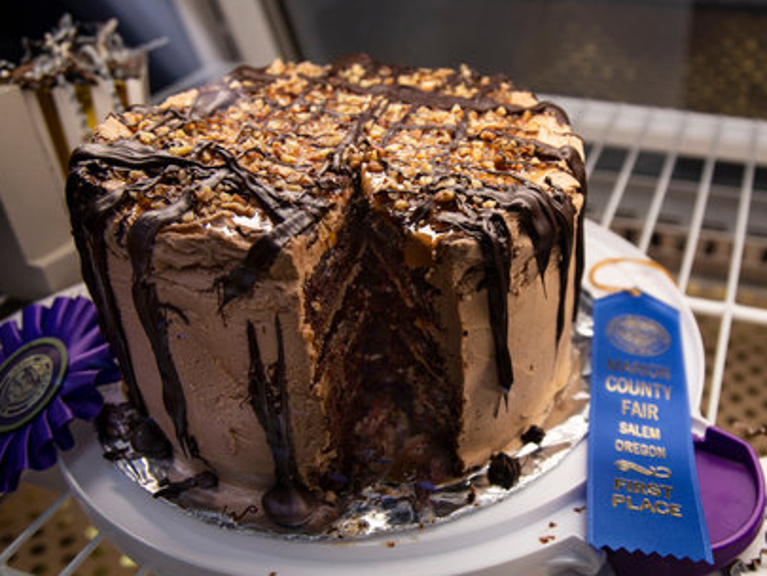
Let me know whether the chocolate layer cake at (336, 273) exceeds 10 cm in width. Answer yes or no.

Yes

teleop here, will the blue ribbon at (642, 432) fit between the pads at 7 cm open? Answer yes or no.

Yes

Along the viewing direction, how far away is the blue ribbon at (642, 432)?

49.5 cm

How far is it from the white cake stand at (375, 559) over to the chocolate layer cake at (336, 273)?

12.8 cm

